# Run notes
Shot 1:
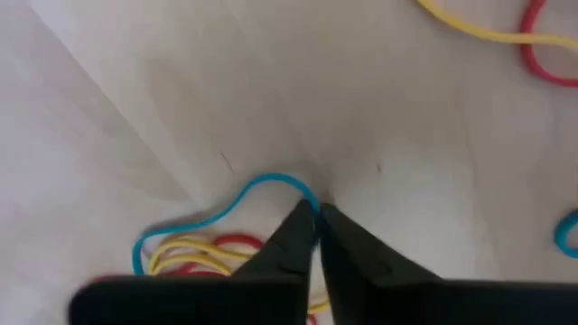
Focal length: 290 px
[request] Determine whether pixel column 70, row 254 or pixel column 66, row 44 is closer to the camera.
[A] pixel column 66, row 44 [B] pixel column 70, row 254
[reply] A
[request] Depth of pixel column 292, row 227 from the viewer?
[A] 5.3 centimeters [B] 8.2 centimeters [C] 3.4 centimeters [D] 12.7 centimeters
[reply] B
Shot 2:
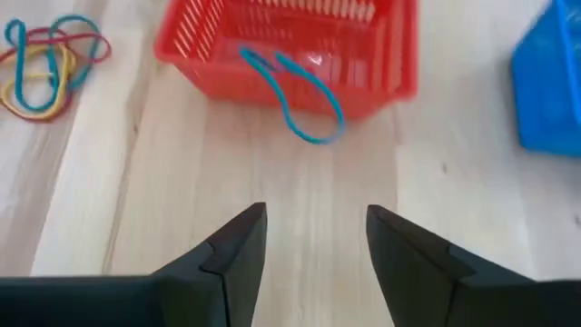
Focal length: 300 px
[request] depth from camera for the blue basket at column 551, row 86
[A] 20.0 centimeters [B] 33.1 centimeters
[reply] A
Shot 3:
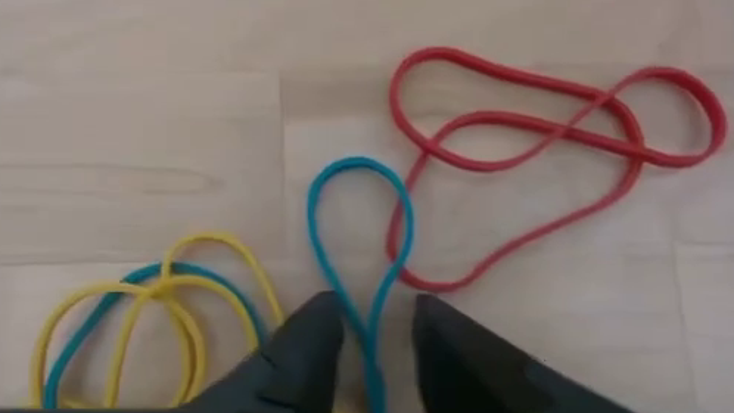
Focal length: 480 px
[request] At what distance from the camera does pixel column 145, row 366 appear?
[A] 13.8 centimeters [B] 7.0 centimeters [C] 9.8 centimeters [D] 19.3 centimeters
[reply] C
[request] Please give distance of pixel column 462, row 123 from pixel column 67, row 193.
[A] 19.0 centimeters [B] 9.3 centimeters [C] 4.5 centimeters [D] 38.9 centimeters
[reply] B
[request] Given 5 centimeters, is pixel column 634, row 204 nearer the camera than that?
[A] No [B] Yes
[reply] A
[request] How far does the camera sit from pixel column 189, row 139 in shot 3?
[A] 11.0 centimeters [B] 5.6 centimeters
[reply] A
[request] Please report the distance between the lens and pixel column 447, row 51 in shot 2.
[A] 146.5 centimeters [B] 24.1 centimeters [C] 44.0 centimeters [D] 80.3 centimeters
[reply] B
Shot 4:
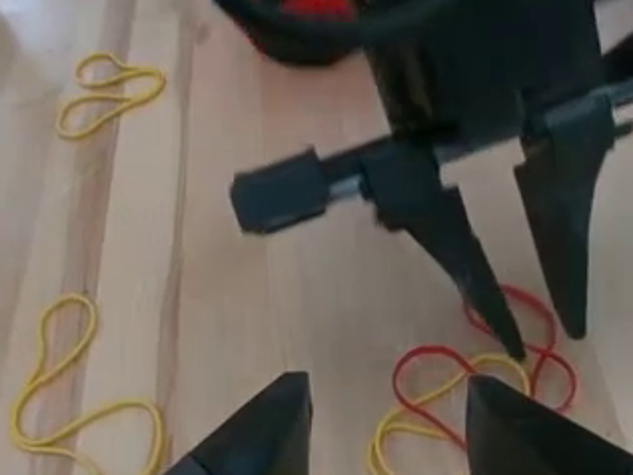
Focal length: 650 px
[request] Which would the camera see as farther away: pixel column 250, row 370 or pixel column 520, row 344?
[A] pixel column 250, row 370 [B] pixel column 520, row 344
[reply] A
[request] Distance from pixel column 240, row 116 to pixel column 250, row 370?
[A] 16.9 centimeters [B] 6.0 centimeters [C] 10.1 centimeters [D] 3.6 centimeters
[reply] A
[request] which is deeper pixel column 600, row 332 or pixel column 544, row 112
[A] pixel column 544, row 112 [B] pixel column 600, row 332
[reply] B
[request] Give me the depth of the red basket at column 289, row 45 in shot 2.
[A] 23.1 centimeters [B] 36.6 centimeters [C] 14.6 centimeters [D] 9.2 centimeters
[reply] A
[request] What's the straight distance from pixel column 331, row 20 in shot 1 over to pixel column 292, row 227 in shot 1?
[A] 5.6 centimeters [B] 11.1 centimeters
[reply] A
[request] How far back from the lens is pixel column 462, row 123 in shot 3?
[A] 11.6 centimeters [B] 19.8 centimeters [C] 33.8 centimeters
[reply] A
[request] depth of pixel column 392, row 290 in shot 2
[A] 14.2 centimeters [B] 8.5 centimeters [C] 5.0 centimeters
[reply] B
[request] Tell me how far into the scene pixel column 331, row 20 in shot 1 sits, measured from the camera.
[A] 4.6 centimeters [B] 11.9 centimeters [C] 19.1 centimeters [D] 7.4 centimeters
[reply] D
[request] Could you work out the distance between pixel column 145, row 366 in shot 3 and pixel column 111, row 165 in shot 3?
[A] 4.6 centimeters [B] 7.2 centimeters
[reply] A
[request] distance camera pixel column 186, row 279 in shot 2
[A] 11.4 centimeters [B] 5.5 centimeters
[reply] B
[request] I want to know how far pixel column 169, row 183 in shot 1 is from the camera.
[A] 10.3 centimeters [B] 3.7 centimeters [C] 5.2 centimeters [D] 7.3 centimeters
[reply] A
